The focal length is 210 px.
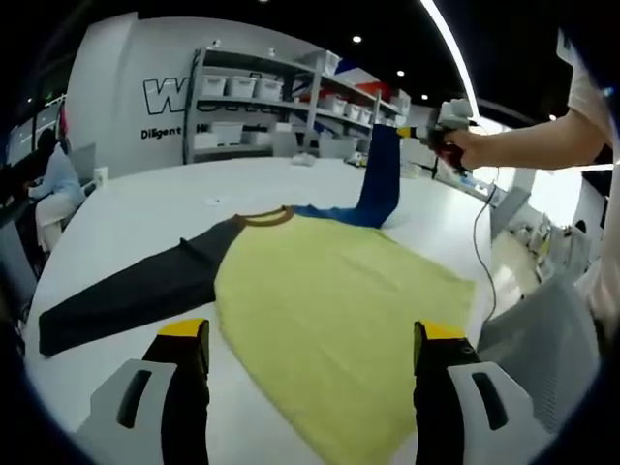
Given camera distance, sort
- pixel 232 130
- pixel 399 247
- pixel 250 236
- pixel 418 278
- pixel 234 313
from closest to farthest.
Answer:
1. pixel 234 313
2. pixel 418 278
3. pixel 250 236
4. pixel 399 247
5. pixel 232 130

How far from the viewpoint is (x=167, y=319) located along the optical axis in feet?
0.563

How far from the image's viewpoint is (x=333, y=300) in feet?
0.819

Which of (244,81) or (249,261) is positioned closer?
(249,261)

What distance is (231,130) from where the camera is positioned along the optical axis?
2025 millimetres

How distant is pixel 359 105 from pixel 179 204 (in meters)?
4.288

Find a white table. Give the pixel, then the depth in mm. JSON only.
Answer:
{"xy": [155, 203], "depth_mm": 417}

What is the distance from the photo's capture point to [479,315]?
234 mm

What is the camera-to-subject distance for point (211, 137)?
1752 millimetres

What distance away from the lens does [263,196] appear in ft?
1.806

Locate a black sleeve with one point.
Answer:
(136, 291)

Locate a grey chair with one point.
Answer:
(542,349)

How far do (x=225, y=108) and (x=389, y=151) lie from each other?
256.7 centimetres

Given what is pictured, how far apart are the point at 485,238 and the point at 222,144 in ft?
8.012

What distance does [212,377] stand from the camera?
0.134 m

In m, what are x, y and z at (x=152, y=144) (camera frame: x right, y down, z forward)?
(-1.889, -1.022, 1.690)

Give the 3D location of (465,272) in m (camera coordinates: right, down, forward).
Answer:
(0.319, 0.085, 0.342)

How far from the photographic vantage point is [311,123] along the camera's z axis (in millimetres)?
2413

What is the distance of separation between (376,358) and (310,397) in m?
0.080

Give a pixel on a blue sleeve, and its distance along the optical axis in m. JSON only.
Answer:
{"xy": [380, 184], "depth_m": 0.471}

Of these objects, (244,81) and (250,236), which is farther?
(244,81)
